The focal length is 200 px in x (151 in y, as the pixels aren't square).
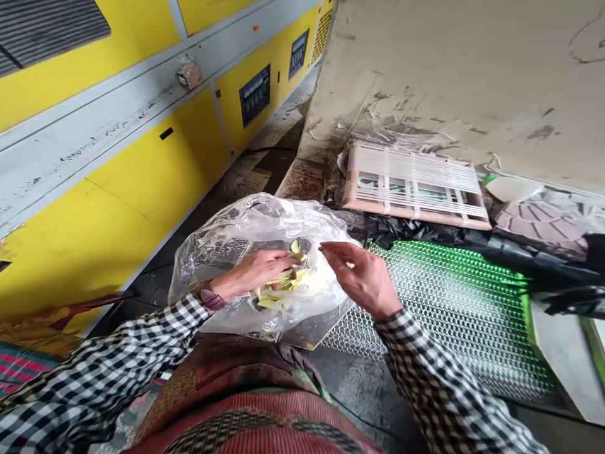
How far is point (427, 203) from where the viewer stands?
1.379ft

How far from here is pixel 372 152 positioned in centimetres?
46.1

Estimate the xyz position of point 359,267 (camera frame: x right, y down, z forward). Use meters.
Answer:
(0.075, 0.072, 0.268)

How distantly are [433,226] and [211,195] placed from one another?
5.034 feet

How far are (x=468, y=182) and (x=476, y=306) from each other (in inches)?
16.51

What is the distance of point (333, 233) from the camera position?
0.38 metres

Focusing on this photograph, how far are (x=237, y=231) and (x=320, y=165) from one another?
42.3 centimetres

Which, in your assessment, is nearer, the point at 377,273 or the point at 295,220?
the point at 377,273

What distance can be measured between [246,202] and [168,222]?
1.04m

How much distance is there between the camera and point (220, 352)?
1.455 feet

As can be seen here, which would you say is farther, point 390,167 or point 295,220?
point 390,167

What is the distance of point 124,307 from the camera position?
1015 mm

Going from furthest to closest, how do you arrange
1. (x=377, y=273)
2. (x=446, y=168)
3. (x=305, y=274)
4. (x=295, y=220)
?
(x=446, y=168), (x=305, y=274), (x=295, y=220), (x=377, y=273)

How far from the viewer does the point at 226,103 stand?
109.0cm

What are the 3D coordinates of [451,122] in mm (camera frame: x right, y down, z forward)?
(299, -280, 433)

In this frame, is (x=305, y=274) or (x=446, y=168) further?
(x=446, y=168)

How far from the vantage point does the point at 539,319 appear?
0.50 meters

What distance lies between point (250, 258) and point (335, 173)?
0.31m

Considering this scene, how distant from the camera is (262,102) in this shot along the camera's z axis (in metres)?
1.48

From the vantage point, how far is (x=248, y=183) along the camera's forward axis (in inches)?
61.66

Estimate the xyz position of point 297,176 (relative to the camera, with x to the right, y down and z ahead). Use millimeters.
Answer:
(-18, -195, 594)

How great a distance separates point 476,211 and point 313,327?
1.508 ft

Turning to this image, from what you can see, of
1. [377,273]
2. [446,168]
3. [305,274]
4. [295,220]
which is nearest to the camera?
[377,273]
